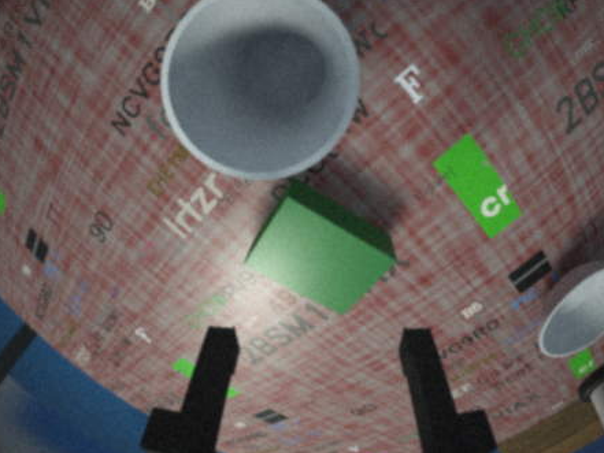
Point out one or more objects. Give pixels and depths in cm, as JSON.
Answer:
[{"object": "cup", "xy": [260, 80], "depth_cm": 17.2}, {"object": "block", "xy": [321, 249], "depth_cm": 19.4}, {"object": "bowl", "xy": [584, 307], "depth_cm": 23.1}]

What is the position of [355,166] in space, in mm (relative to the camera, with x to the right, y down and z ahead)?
(33, -37, 197)

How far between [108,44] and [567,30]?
0.301 m

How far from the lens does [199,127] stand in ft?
0.407

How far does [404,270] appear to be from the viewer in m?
0.232

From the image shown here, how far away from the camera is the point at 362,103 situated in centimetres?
17.7

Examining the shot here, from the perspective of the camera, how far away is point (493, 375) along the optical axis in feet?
0.967

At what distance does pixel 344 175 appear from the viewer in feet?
0.657

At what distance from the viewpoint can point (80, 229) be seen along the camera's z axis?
247 millimetres

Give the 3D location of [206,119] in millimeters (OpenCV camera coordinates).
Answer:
(-41, -45, 130)

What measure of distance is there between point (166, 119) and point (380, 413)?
0.373 m

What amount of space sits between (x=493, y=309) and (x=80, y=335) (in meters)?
0.459

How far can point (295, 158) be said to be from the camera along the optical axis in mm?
123

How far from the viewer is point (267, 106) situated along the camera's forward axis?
0.179 meters

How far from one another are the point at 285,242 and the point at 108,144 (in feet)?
0.484
